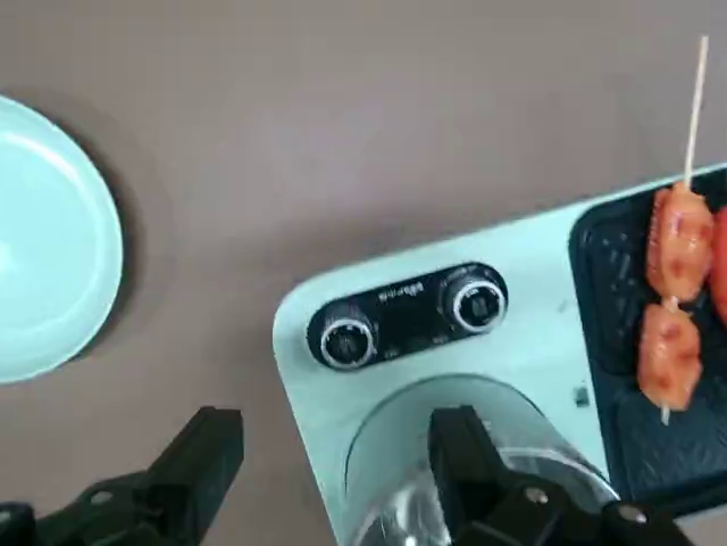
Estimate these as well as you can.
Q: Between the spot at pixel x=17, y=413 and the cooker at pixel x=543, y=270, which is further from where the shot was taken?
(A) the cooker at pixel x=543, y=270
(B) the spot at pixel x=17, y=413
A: B
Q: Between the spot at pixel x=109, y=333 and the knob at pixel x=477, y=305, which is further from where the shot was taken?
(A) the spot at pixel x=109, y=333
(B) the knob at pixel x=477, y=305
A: A
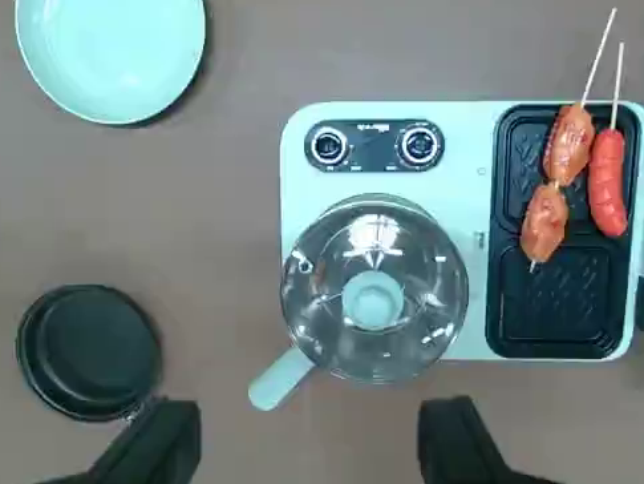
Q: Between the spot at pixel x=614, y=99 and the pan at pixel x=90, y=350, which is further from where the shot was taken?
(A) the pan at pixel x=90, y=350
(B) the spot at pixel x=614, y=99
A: A
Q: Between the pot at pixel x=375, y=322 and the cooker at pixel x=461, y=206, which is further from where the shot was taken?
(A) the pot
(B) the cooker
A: B
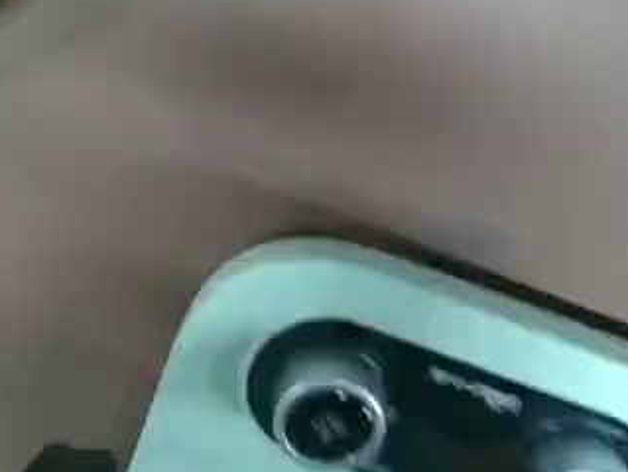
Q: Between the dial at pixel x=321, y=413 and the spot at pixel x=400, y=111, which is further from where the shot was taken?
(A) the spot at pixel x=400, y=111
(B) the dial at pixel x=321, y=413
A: A
